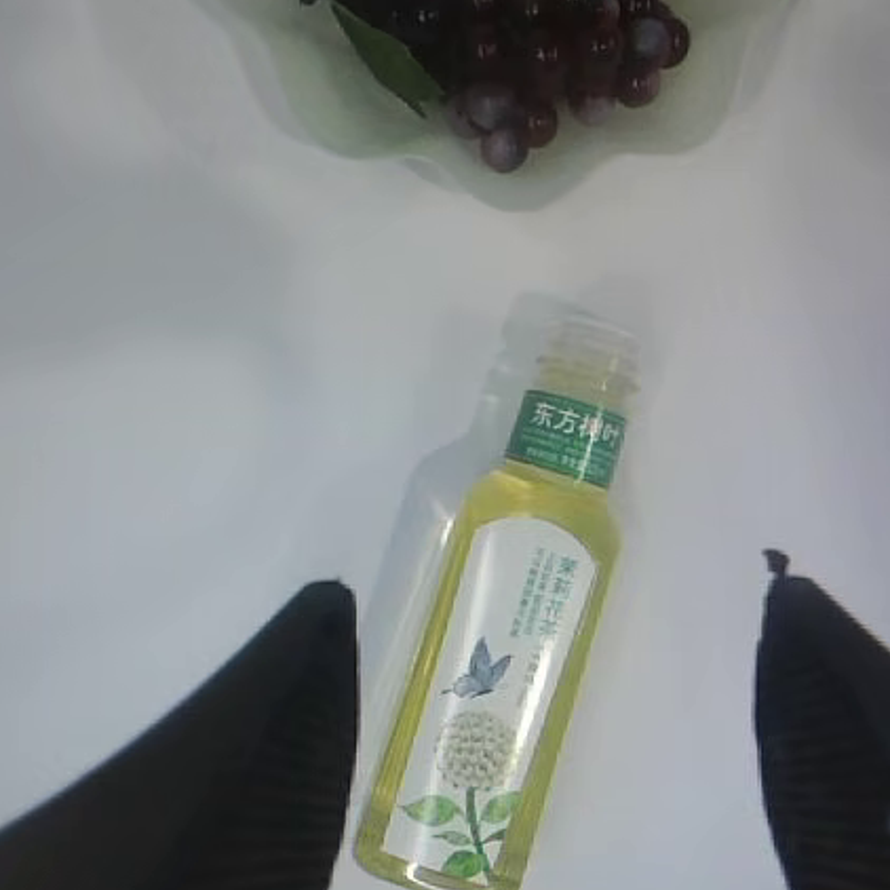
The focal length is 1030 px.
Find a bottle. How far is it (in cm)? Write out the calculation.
Pixel: (500, 720)
Opposite edges: (440, 586), (593, 633)
Apparent size = √((593 − 440)² + (633 − 586)²) = 160 px
Actual size ≈ 5.6 cm
Distance = focal length × actual size ÷ apparent size = 1030 × 5.6 ÷ 160 = 36.0 cm
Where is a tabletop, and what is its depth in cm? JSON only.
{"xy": [57, 376], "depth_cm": 41.0}
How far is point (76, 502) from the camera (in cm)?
40.5
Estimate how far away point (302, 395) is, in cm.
41.4
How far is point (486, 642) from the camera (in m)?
0.35
